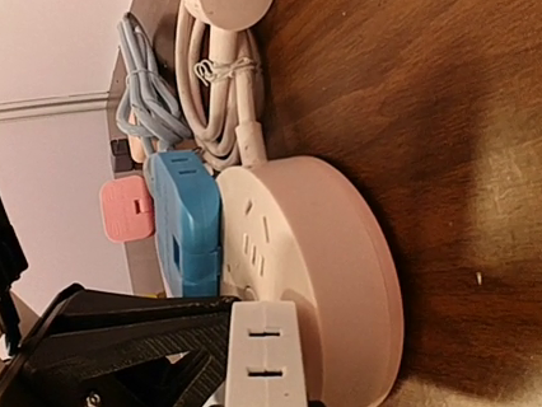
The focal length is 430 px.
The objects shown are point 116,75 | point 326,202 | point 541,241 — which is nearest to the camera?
point 541,241

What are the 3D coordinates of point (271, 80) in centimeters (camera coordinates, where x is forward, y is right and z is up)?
(17.5, 0.0, 5.1)

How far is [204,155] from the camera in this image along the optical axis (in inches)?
9.07

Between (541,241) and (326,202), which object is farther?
(326,202)

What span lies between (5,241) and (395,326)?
0.144m

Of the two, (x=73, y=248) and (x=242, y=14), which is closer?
(x=242, y=14)

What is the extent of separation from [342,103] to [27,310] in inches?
6.13

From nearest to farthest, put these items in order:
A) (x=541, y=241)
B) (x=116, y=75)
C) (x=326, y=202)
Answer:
(x=541, y=241) → (x=326, y=202) → (x=116, y=75)

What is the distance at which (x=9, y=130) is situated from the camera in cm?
74.4

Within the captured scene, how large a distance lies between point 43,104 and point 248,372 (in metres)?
0.832

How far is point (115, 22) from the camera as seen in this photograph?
52.1 centimetres

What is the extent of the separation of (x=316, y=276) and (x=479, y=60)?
6.6cm

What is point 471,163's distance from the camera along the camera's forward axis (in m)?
0.094

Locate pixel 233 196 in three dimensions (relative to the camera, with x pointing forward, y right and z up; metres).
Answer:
(0.149, -0.013, 0.002)

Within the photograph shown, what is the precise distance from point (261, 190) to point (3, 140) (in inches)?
32.06

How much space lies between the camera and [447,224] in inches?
4.06

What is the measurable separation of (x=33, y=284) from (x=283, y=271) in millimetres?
768

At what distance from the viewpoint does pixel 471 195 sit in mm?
95

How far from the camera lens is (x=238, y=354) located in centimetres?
9.3

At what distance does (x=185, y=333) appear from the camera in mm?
135

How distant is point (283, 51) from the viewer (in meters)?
0.163

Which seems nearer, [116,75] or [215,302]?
[215,302]

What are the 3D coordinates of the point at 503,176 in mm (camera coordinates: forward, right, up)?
(86, 51, 6)
